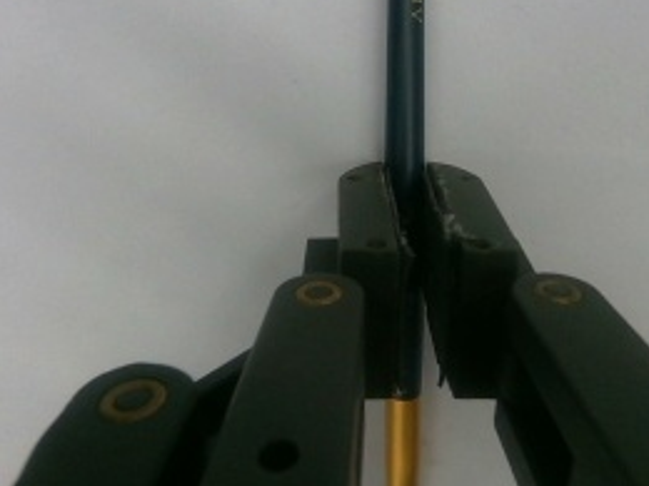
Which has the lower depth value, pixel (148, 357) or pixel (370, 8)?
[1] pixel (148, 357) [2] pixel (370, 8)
[2] pixel (370, 8)
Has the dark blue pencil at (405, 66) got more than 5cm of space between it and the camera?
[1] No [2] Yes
[2] Yes
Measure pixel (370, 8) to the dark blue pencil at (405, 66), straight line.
1.3cm.
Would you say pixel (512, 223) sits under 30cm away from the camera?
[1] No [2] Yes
[2] Yes
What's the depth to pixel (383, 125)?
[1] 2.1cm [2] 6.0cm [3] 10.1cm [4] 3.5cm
[3] 10.1cm
